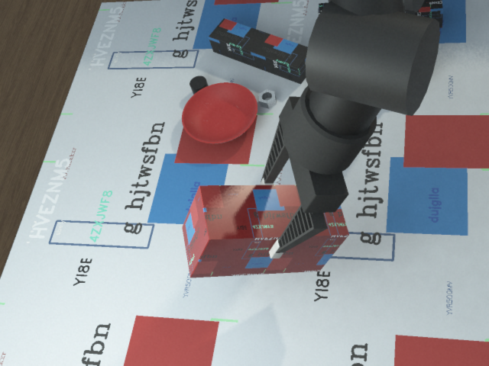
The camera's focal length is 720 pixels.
Query: i need the depth for the bowl at (219, 113)
A. 1.14 m
B. 2.44 m
Result: A. 1.14 m
Query: i need the depth for the surface at (190, 107)
A. 0.81 m
B. 1.14 m
Result: B. 1.14 m
Query: i need the depth for the box at (250, 232)
A. 0.78 m
B. 0.42 m
C. 0.23 m
D. 0.12 m
Result: A. 0.78 m
Query: i need the depth for the nut at (268, 102)
A. 2.02 m
B. 1.12 m
C. 3.66 m
D. 0.62 m
Result: B. 1.12 m
Query: i need the depth for the surface at (4, 36)
A. 2.49 m
B. 1.31 m
C. 4.74 m
D. 9.01 m
Result: A. 2.49 m
Query: i need the depth for the surface at (220, 271)
A. 3.86 m
B. 0.83 m
C. 1.79 m
D. 8.32 m
Result: B. 0.83 m
Query: how far away is the surface at (123, 337) from the camera in this shot
A. 2.11 m
B. 0.96 m
C. 4.62 m
D. 0.44 m
Result: B. 0.96 m
Query: What's the z-distance of the surface at (50, 233) from the camera?
A. 0.63 m
B. 0.36 m
C. 0.21 m
D. 1.08 m
Result: D. 1.08 m
